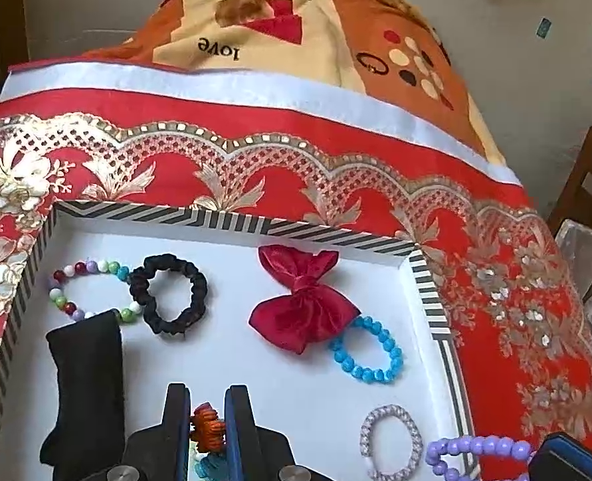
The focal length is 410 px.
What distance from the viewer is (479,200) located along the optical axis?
0.512 m

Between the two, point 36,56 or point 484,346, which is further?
point 36,56

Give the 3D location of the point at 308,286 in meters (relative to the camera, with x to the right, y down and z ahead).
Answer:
(0.010, 0.036, 0.322)

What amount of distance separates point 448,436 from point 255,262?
0.219m

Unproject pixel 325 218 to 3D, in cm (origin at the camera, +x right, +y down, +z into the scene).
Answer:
(3.1, -2.3, 42.3)

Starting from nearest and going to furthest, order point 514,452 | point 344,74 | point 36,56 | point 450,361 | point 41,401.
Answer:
point 514,452, point 41,401, point 450,361, point 344,74, point 36,56

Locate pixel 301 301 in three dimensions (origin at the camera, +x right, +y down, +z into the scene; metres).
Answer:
(0.004, 0.046, 0.315)

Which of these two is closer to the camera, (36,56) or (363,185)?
(363,185)

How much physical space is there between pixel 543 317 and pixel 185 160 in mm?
462

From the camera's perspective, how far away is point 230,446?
9.2 centimetres

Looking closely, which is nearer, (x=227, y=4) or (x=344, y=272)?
(x=344, y=272)

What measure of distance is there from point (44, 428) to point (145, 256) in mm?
161

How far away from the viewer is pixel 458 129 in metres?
0.554

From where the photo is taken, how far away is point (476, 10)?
68.3 cm

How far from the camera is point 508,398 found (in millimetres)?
347

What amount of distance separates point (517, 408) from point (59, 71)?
23.82 inches

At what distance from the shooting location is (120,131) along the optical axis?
1.248 ft

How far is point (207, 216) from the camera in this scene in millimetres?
330

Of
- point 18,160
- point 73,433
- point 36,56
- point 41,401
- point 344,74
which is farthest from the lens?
point 36,56

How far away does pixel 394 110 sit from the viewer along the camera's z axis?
1.610 feet

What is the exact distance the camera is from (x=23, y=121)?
13.91 inches

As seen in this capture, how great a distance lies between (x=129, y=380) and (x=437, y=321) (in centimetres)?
25.3

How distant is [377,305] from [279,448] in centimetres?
28.8
